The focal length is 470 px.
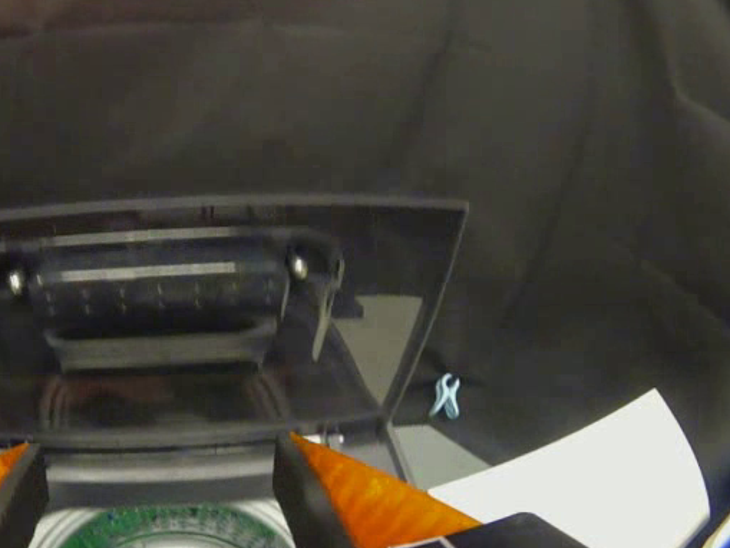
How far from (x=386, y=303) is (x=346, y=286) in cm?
3.7

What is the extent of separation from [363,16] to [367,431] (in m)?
0.66

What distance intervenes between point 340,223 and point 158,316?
0.398 feet

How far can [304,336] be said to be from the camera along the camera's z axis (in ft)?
1.00

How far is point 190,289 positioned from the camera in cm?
24.6

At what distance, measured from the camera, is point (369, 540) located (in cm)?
9.4

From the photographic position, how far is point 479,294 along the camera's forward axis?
108.4 centimetres

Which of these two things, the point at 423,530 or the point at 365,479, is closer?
the point at 423,530

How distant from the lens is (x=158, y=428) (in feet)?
1.00

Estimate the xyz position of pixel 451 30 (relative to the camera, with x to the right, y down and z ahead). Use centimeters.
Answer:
(19.6, -45.5, 70.5)

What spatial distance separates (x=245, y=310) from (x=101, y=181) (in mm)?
554

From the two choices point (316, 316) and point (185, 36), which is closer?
point (316, 316)

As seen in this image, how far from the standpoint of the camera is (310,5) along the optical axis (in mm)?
605

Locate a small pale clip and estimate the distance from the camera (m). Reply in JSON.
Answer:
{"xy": [446, 396], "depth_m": 1.314}

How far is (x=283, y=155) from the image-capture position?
0.74 meters

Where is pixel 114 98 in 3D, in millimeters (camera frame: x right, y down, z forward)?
(-350, -309, 581)

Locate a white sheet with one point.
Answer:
(591, 485)

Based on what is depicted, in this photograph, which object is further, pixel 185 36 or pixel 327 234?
pixel 185 36

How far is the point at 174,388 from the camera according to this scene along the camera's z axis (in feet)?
0.97
